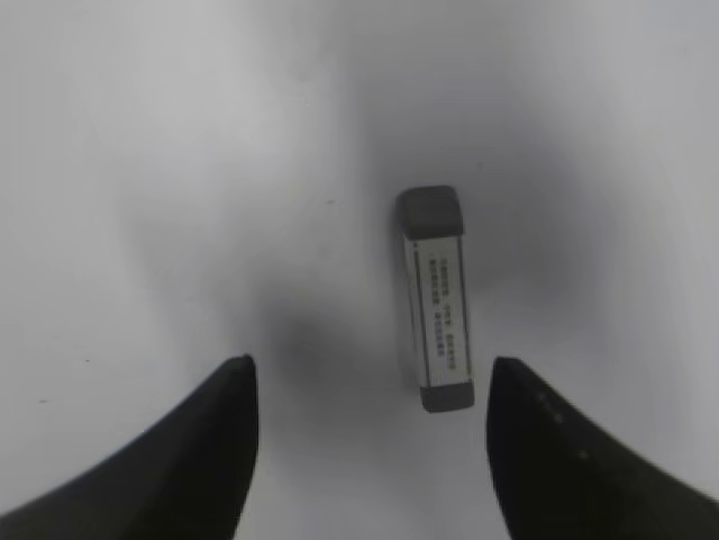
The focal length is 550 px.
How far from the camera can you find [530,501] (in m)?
0.095

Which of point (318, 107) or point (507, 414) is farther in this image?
point (318, 107)

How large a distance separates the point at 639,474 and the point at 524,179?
9.1cm

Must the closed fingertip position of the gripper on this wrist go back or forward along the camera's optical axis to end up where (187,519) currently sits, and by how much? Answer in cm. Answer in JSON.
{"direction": "back", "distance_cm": 4.1}

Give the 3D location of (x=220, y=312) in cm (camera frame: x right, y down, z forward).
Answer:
(-4.0, 1.8, 15.9)

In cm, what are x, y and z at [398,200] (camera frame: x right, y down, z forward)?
(1.1, -1.4, 15.2)

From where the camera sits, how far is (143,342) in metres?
0.161

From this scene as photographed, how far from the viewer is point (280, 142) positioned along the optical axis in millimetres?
145

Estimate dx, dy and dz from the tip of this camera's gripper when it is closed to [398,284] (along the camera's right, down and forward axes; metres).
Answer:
(0.008, -0.026, 0.040)

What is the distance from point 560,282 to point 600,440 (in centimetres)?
8.3

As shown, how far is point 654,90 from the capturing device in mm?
147

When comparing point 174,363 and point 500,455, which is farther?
point 174,363

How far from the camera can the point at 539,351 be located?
0.556 ft

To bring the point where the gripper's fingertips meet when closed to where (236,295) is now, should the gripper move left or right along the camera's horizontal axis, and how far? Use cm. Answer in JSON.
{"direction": "left", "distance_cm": 3.8}

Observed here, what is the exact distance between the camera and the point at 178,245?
0.152 metres

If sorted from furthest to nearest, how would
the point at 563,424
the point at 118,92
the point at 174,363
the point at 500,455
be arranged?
the point at 174,363, the point at 118,92, the point at 500,455, the point at 563,424

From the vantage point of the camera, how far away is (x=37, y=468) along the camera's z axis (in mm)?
172

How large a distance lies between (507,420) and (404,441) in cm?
7.8

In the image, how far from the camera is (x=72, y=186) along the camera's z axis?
0.145 m

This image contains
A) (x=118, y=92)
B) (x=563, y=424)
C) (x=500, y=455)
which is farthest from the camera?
(x=118, y=92)

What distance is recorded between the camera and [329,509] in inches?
7.25

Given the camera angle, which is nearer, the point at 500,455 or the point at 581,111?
the point at 500,455

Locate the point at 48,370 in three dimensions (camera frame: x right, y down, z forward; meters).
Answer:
(-0.090, 0.035, 0.162)

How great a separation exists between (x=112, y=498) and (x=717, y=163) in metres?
0.164

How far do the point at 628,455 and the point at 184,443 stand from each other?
0.066 m

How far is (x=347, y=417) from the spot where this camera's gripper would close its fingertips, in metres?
0.056

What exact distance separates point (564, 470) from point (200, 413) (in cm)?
5.7
